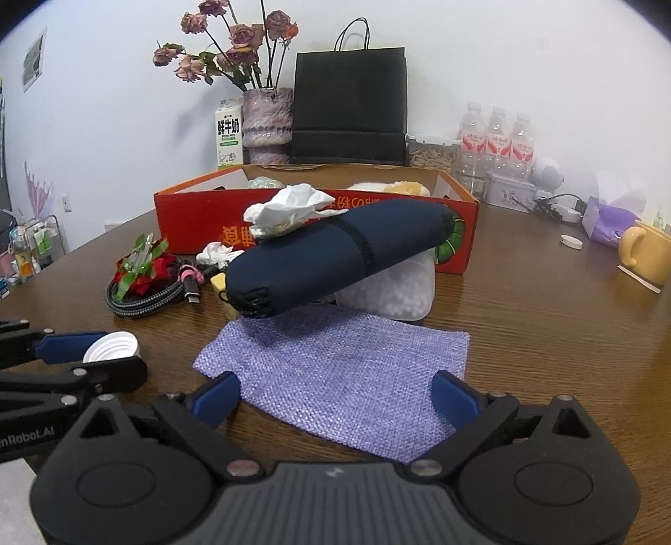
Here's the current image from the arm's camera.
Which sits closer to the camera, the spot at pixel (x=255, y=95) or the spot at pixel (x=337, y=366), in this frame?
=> the spot at pixel (x=337, y=366)
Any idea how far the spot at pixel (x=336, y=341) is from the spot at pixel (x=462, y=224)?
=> 163mm
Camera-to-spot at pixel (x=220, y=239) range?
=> 302mm
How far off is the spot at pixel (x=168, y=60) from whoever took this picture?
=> 526mm
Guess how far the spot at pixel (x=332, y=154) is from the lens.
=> 646mm
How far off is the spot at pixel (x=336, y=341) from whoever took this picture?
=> 189mm
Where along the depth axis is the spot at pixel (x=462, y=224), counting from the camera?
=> 258mm
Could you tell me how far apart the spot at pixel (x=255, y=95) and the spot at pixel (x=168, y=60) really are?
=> 281mm
